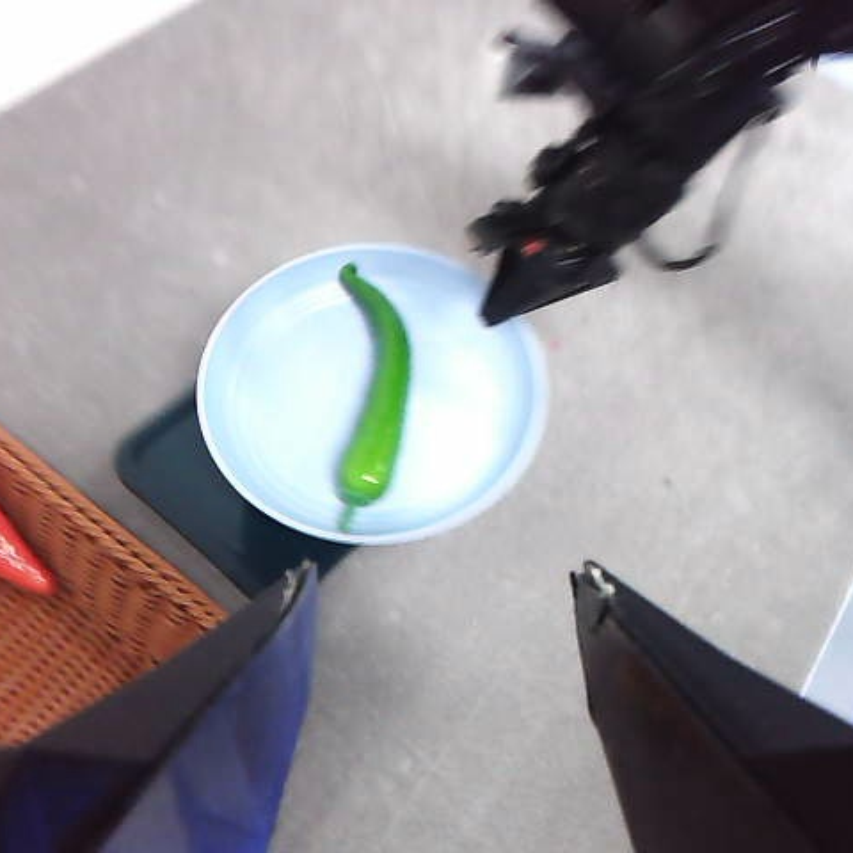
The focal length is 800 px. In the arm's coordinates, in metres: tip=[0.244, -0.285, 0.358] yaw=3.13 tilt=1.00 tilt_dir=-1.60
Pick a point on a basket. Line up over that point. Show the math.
Basket: pixel (25, 603)
Where the gripper would land: below the picture
Offset right in the picture ≈ -0.235 m
Offset up in the picture ≈ 0.145 m
Picture right, in the arm's axes = (cos(yaw), sin(yaw)) = (cos(3.13), sin(3.13)) = (-1.000, 0.012)
Picture up, in the arm's axes = (-sin(yaw), cos(yaw)) = (-0.012, -1.000)
Move = offset right · picture right + offset up · picture up = -0.235 · (-1.000, 0.012) + 0.145 · (-0.012, -1.000) = (0.233, -0.148) m
Goal = tip + move = (0.244, -0.285) + (0.233, -0.148) = (0.477, -0.433) m
Length of the move = √(0.233² + (-0.148)²) = 0.276 m
Lined up to begin with (within 0.02 m)? 0.276 ≥ 0.02, so no
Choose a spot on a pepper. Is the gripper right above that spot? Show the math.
Pepper: pixel (381, 382)
Where the gripper would land: below the picture
Offset right in the picture ≈ -0.034 m
Offset up in the picture ≈ 0.238 m
Picture right, in the arm's axes = (cos(yaw), sin(yaw)) = (cos(3.13), sin(3.13)) = (-1.000, 0.012)
Picture up, in the arm's axes = (-sin(yaw), cos(yaw)) = (-0.012, -1.000)
Move = offset right · picture right + offset up · picture up = -0.034 · (-1.000, 0.012) + 0.238 · (-0.012, -1.000) = (0.031, -0.238) m
Goal = tip + move = (0.244, -0.285) + (0.031, -0.238) = (0.275, -0.523) m
Length of the move = √(0.031² + (-0.238)²) = 0.240 m
Lined up (within 0.02 m)? 0.240 ≥ 0.02, so no
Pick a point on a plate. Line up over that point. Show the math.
Plate: pixel (471, 409)
Where the gripper would land: below the picture
Offset right in the picture ≈ 0.017 m
Offset up in the picture ≈ 0.233 m
Picture right, in the arm's axes = (cos(yaw), sin(yaw)) = (cos(3.13), sin(3.13)) = (-1.000, 0.012)
Picture up, in the arm's axes = (-sin(yaw), cos(yaw)) = (-0.012, -1.000)
Move = offset right · picture right + offset up · picture up = 0.017 · (-1.000, 0.012) + 0.233 · (-0.012, -1.000) = (-0.020, -0.233) m
Goal = tip + move = (0.244, -0.285) + (-0.020, -0.233) = (0.224, -0.518) m
Length of the move = √((-0.020)² + (-0.233)²) = 0.234 m
Lined up to begin with (within 0.02 m)? 0.234 ≥ 0.02, so no
